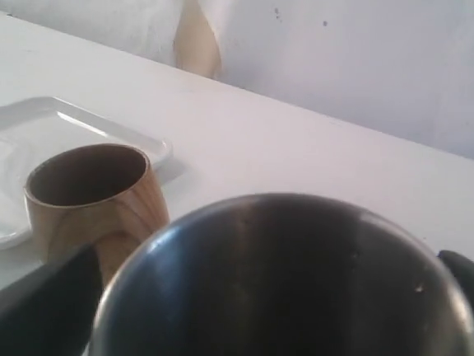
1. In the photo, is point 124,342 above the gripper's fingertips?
No.
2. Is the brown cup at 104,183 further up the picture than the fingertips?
Yes.
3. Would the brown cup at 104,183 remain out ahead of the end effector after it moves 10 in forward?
no
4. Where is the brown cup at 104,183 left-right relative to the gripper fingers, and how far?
Just about 9.6 cm left.
